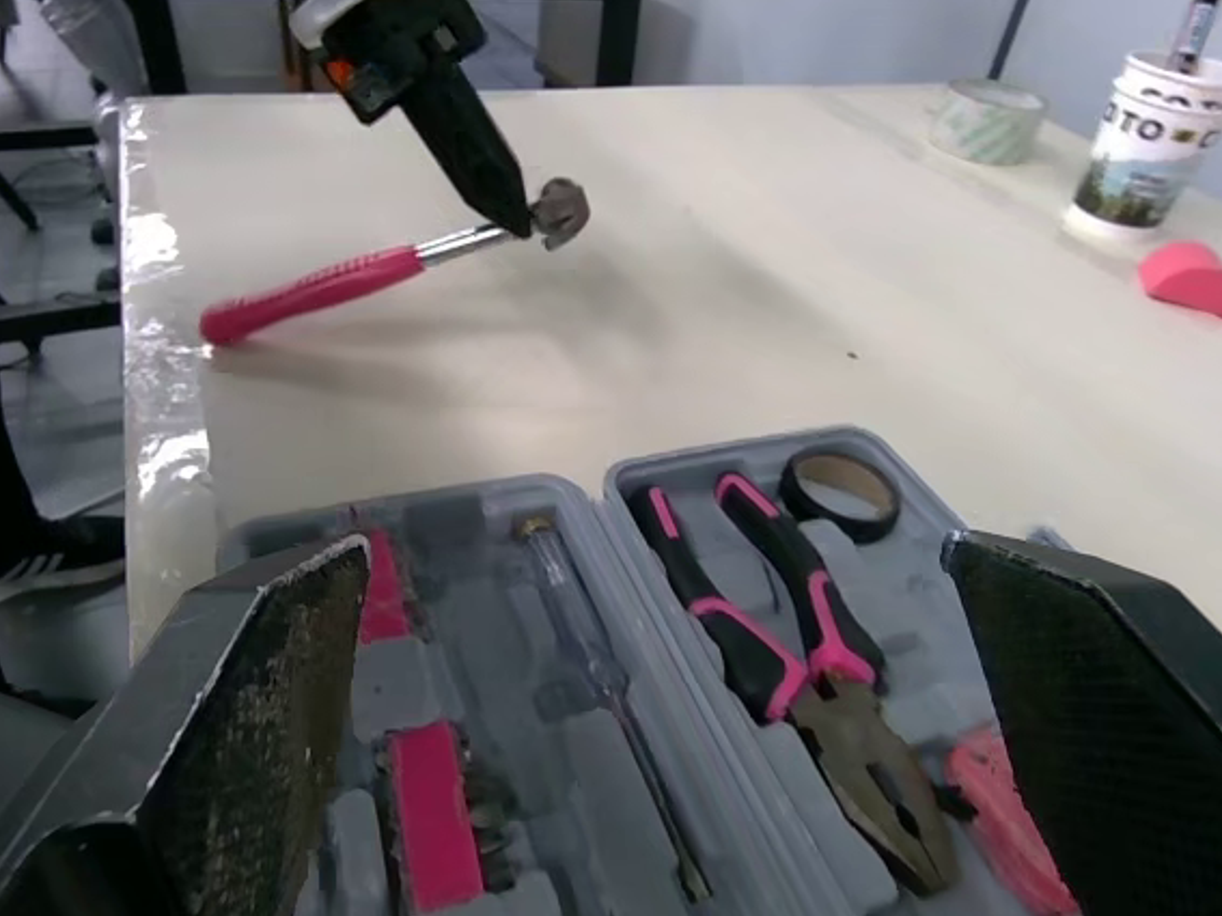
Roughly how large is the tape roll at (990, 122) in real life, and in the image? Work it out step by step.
Real size ≈ 7.7 cm
Edges: (942, 107), (1036, 138)
Size in pixels = sqrt((1036 - 942)^2 + (138 - 107)^2) = 99 px
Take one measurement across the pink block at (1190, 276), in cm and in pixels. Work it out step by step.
Real size ≈ 3.5 cm
Edges: (1183, 304), (1200, 244)
Size in pixels = sqrt((1200 - 1183)^2 + (304 - 244)^2) = 62 px
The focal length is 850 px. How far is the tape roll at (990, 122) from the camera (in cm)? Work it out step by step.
Depth = focal length * real size / size in pixels = 850 * 7.7 / 99 = 66.1 cm
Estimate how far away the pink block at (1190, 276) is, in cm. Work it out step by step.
Depth = focal length * real size / size in pixels = 850 * 3.5 / 62 = 48.0 cm
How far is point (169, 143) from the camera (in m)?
0.572
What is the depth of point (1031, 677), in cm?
8.3
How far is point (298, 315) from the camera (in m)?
0.386
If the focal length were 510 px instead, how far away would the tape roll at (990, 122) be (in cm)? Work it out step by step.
Depth = focal length * real size / size in pixels = 510 * 7.7 / 99 = 39.7 cm
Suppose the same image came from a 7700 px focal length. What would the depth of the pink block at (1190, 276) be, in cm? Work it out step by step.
Depth = focal length * real size / size in pixels = 7700 * 3.5 / 62 = 434.7 cm
